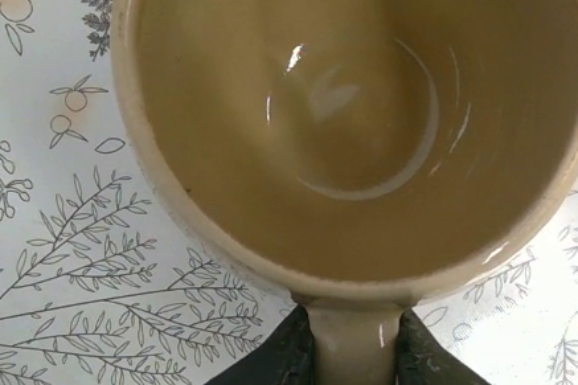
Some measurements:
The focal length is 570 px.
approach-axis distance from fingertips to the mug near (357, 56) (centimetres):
6
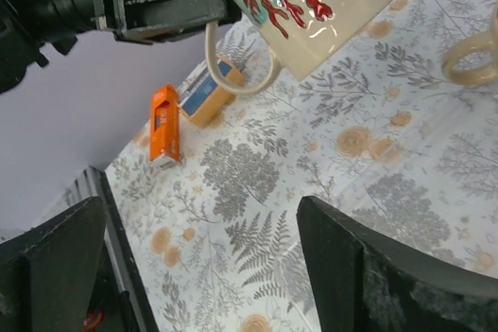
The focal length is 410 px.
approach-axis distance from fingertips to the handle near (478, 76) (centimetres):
21
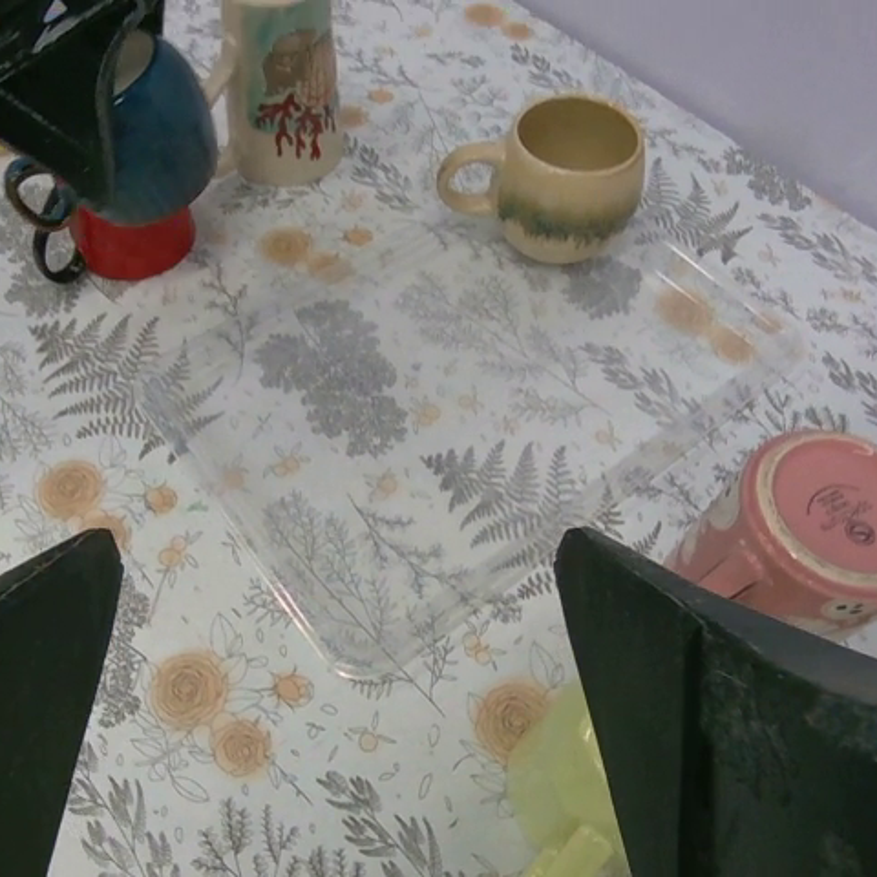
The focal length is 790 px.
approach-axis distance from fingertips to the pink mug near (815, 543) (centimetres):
10
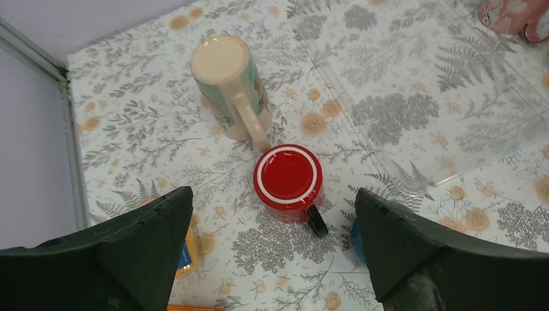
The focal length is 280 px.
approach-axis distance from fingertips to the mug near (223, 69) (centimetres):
21
